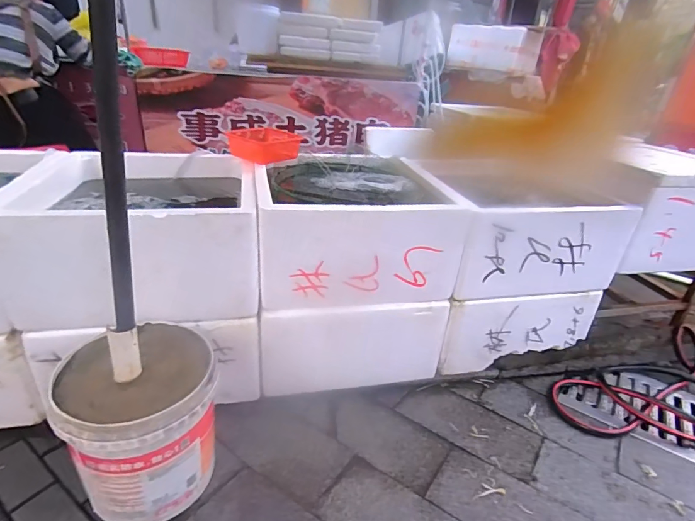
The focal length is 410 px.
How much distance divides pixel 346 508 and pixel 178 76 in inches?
88.17

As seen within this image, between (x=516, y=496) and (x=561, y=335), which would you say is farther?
(x=561, y=335)

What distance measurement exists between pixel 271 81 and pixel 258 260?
62.76 inches

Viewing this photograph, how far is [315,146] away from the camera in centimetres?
239.6

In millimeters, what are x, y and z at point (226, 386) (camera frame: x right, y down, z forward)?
(-341, 356, 1148)

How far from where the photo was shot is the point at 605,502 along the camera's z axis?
965 mm

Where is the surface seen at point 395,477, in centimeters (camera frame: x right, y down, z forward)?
(12.0, 54.7, 102.0)

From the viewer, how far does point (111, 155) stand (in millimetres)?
633

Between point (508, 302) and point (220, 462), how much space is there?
3.047 feet

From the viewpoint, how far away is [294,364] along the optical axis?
1190 millimetres

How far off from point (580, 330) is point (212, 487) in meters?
1.193

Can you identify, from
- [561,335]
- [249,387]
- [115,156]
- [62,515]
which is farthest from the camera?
[561,335]

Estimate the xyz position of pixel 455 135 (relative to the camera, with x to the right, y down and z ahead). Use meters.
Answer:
(0.717, -0.830, 2.692)

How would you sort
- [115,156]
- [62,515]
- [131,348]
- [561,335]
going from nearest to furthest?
[115,156], [131,348], [62,515], [561,335]

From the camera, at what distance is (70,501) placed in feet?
3.098

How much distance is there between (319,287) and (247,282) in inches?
7.51

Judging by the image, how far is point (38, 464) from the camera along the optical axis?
1.025 meters

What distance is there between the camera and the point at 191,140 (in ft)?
7.419

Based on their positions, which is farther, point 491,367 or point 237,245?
point 491,367

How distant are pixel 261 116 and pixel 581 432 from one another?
2.071 meters

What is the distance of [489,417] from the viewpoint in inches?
47.46

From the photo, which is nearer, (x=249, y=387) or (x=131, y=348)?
(x=131, y=348)

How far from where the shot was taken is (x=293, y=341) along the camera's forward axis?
1165 mm
